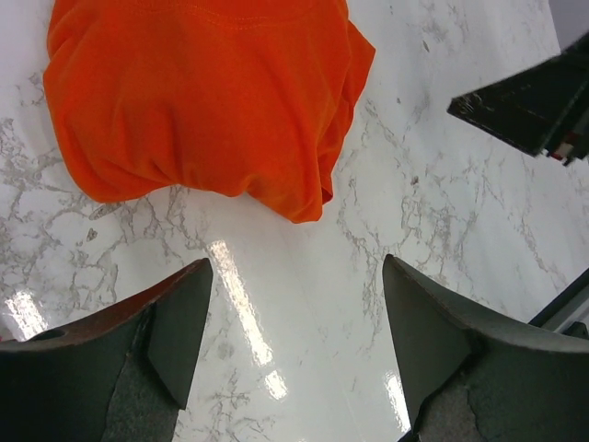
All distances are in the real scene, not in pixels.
I'm wondering how far the spot at pixel (x=337, y=81) is from the spot at pixel (x=421, y=312). Answer: 0.217 meters
Distance of the spot at pixel (x=337, y=81) from the lens? Answer: 0.274 meters
Find how much deeper the spot at pixel (x=411, y=44) is than the spot at pixel (x=173, y=414) in this image. Answer: 0.276 meters
Depth estimate for the spot at pixel (x=308, y=288), please. Answer: 0.310 meters
